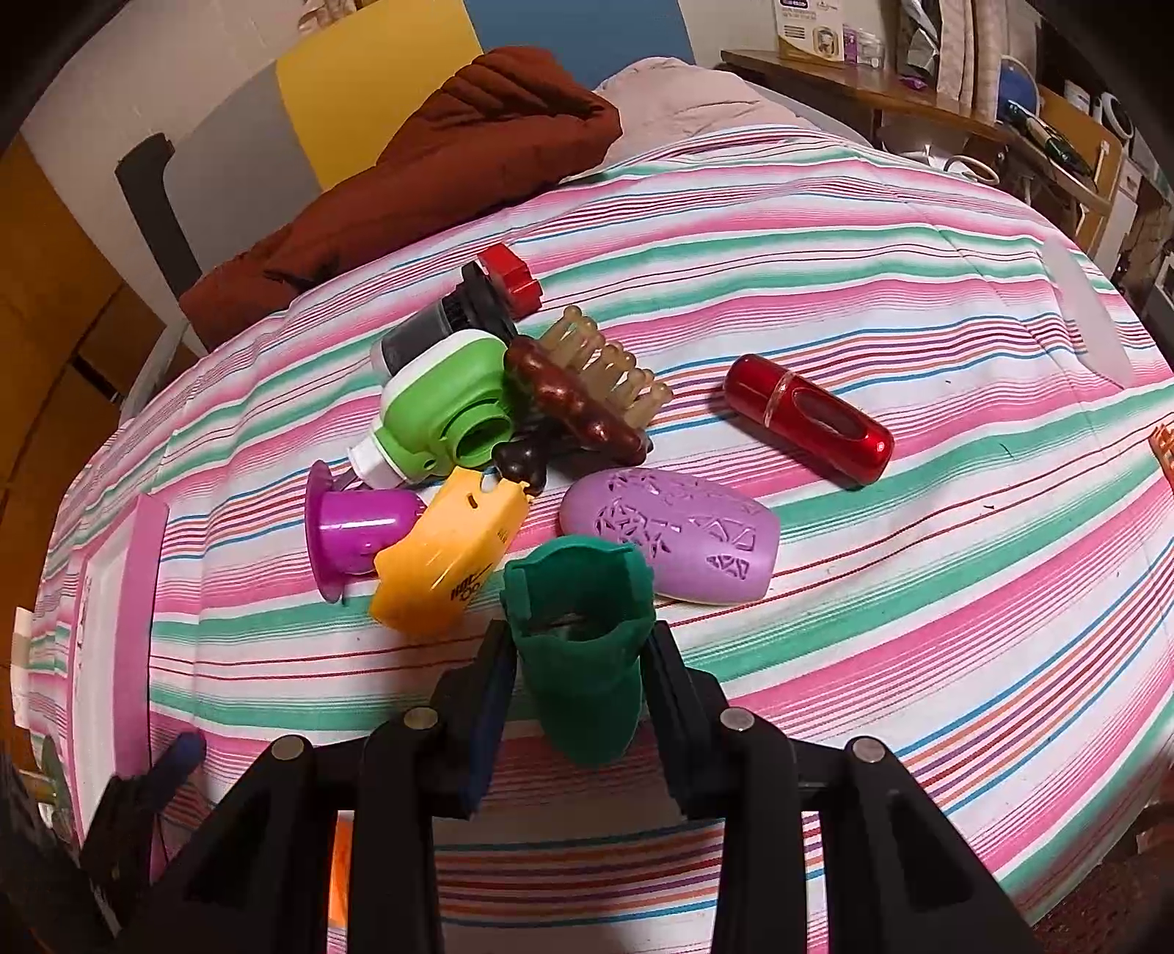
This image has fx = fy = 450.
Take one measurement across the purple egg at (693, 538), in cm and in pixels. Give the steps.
Physical size ≈ 7.3 cm
Endpoints: (560, 510), (774, 556)
Size in the image = sqrt((774 - 560)^2 + (556 - 510)^2) = 219 px
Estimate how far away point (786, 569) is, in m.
0.145
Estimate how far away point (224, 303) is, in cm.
32.5
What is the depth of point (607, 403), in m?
0.144
